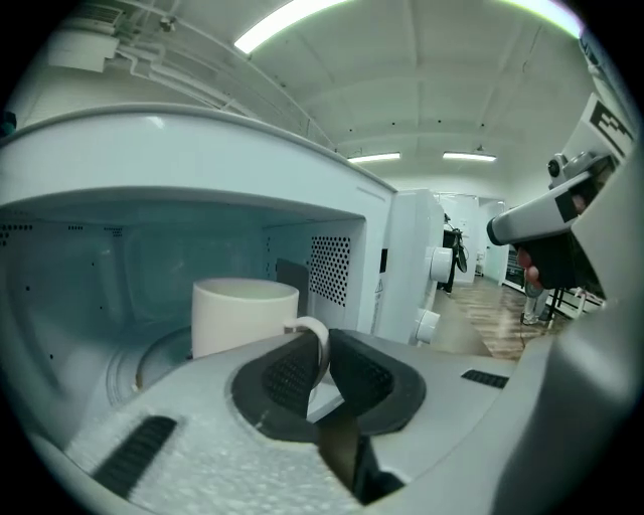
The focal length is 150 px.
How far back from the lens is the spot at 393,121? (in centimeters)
It's 261.4 cm away.
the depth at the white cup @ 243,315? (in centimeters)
Looks like 8.3 cm.
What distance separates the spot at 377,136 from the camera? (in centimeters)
That's 292.7 cm.
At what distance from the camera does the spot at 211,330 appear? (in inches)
About 3.2 in.
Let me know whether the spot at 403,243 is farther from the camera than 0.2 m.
No
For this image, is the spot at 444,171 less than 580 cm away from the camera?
Yes
